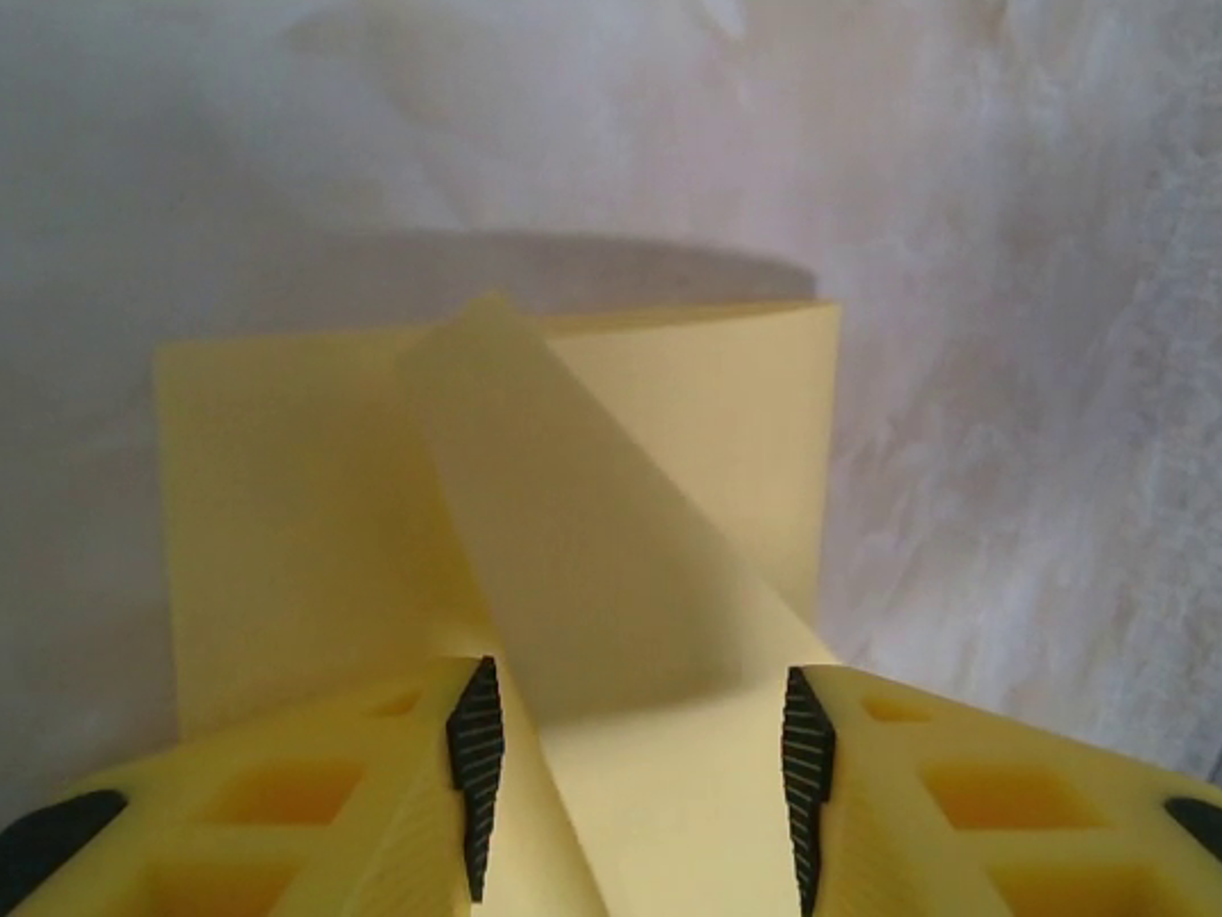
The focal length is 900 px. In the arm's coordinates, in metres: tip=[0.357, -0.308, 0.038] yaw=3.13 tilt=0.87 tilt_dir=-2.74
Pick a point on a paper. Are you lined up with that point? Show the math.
Paper: at (606, 508)
Where the gripper would land if lowered vertically: (590, 680)
Gap right in the picture ~ 0.005 m
Gap up in the picture ~ 0.018 m
Picture right, in the arm's axes = (cos(yaw), sin(yaw)) = (cos(3.13), sin(3.13)) = (-1.000, 0.012)
Picture up, in the arm's axes = (-sin(yaw), cos(yaw)) = (-0.012, -1.000)
Move = gap right * picture right + gap up * picture up = 0.005 * (-1.000, 0.012) + 0.018 * (-0.012, -1.000) = (-0.005, -0.018) m
New position = tip + move = (0.357, -0.308) + (-0.005, -0.018) = (0.352, -0.326) m
Distance to move = sqrt((-0.005)**2 + (-0.018)**2) = 0.019 m
Lined up (within 0.02 m)? 0.019 < 0.02, so yes
